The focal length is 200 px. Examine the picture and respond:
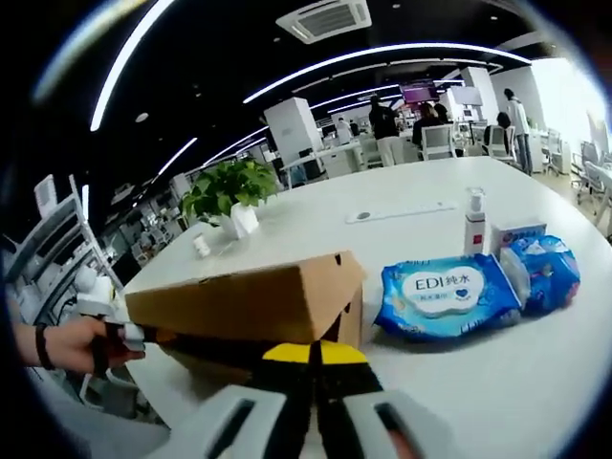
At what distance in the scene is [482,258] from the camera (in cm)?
20.5

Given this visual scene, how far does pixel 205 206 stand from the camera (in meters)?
0.614

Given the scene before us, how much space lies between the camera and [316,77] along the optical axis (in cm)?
377.4

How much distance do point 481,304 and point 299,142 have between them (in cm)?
557.0

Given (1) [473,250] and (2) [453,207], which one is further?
(2) [453,207]

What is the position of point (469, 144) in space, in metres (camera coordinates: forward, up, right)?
(2.412, 1.773, 2.707)

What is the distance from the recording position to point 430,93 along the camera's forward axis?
204.8cm

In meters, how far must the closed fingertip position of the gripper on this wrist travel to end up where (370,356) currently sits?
0.117

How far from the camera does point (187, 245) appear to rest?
1.026 metres

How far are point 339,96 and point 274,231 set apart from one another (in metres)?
6.401

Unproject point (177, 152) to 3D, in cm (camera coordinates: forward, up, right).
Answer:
(409.6, 254.5, -373.8)

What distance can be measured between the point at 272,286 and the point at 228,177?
62.8 cm

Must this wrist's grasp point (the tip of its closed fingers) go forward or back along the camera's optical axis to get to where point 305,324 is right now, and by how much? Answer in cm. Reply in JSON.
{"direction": "back", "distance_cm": 3.0}

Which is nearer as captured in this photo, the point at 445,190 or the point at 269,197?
the point at 445,190

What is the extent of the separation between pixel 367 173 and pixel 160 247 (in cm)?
551.0

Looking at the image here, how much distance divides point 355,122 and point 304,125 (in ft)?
5.610

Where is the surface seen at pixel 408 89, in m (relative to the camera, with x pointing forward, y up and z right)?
(2.141, 2.405, 1.436)

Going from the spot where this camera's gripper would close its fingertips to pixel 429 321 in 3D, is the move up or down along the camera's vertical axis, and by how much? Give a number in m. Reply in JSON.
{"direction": "down", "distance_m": 0.026}

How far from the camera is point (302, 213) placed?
72.0cm

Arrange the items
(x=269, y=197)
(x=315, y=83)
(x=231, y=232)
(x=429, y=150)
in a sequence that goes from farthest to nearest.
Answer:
(x=315, y=83), (x=429, y=150), (x=269, y=197), (x=231, y=232)

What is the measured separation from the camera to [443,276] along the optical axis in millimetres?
218

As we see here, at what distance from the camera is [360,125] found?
17.234 ft

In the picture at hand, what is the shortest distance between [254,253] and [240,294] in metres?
0.472

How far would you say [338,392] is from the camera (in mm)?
63

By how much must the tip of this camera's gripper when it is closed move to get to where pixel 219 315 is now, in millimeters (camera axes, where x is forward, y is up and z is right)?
(-14, 11, -73)

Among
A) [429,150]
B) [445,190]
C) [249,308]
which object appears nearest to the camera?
[249,308]
